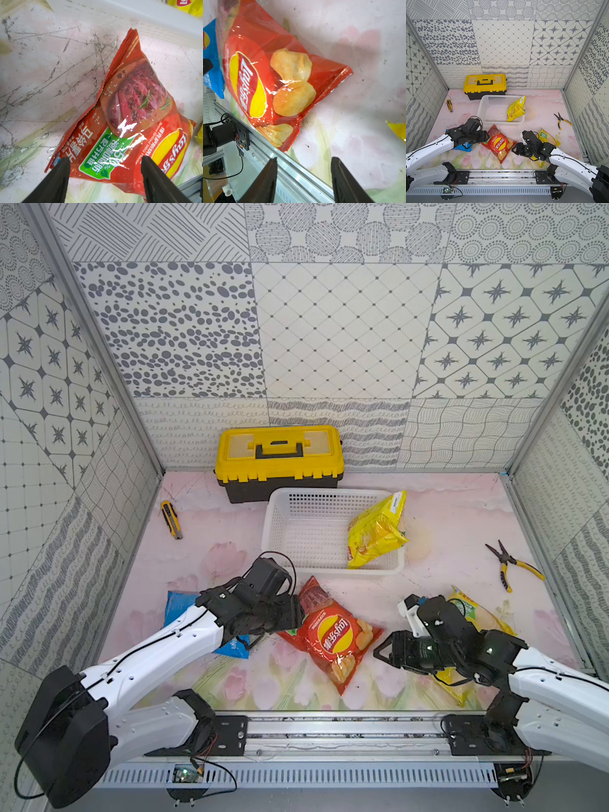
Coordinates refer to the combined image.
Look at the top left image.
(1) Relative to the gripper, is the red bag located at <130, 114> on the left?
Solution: No
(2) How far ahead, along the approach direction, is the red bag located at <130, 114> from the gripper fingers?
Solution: About 3.8 cm
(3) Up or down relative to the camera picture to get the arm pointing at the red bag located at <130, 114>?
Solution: Up
